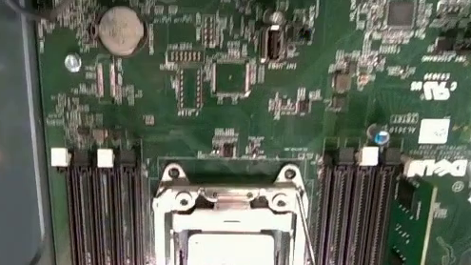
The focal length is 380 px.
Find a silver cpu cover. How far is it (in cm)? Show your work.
Position in the image: (243, 227)
Edges: (155, 244), (305, 246)
Size in pixels = √((305 - 155)² + (246 - 244)²) = 150 px
Physical size ≈ 7.5 cm
Depth = focal length · physical size / size in pixels = 380 · 7.5 / 150 = 19.0 cm
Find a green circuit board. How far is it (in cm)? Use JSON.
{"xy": [213, 96], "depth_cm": 17.4}
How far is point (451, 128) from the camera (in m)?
0.174
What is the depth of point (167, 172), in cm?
18.2
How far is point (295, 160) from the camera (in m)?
0.180
